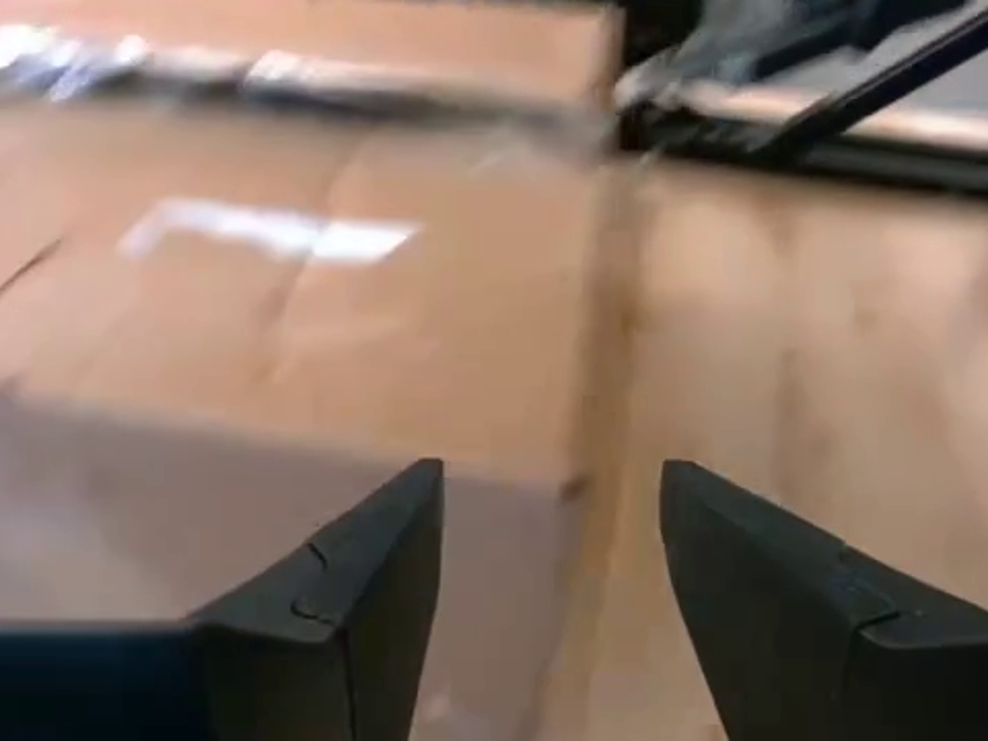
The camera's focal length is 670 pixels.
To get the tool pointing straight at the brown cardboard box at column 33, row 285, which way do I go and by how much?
5.5 inches to the left, 0.6 inches up.
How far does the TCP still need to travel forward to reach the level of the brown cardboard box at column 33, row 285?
Around 3.4 inches.
